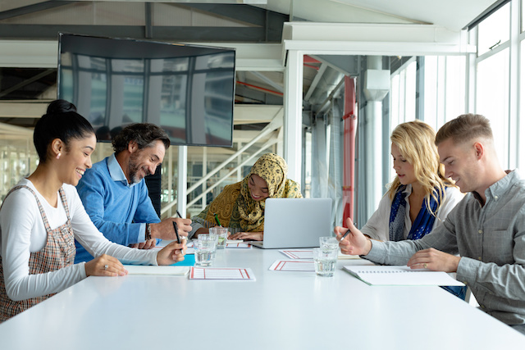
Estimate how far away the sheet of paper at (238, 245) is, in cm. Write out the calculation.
Edge pixels: (226, 245), (251, 245)
Real span ≈ 12.1 cm
Span in pixels = 251 - 226 = 25 px
Focal length ≈ 480 px
Distance from the camera = focal length × real span / span in pixels = 480 × 12.1 / 25 = 232.3 cm
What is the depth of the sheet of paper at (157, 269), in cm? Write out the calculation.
Edge pixels: (126, 269), (189, 270)
Real span ≈ 20.7 cm
Span in pixels = √((189 - 126)² + (270 - 269)²) = 63 px
Distance from the camera = focal length × real span / span in pixels = 480 × 20.7 / 63 = 157.7 cm
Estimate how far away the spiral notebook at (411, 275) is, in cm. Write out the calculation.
Edge pixels: (343, 267), (464, 285)
Real span ≈ 37.8 cm
Span in pixels = √((464 - 343)² + (285 - 267)²) = 122 px
Distance from the camera = focal length × real span / span in pixels = 480 × 37.8 / 122 = 148.7 cm
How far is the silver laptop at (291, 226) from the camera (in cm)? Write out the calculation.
Edge pixels: (263, 222), (332, 222)
Real span ≈ 31.6 cm
Span in pixels = 332 - 263 = 69 px
Distance from the camera = focal length × real span / span in pixels = 480 × 31.6 / 69 = 219.8 cm
